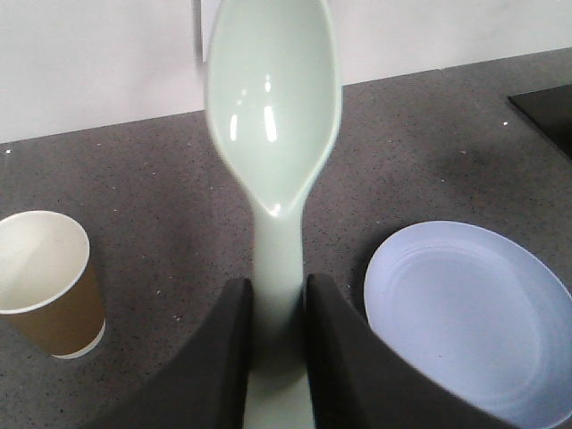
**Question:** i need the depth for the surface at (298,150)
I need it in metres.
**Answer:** Approximately 0.120m

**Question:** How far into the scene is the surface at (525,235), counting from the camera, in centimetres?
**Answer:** Approximately 55.4cm

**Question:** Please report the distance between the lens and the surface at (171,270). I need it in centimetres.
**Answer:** Approximately 48.6cm

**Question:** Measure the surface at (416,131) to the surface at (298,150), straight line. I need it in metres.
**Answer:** Approximately 0.592m

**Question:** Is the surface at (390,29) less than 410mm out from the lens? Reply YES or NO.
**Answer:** NO

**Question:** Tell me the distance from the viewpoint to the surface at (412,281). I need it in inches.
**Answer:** Approximately 19.2in

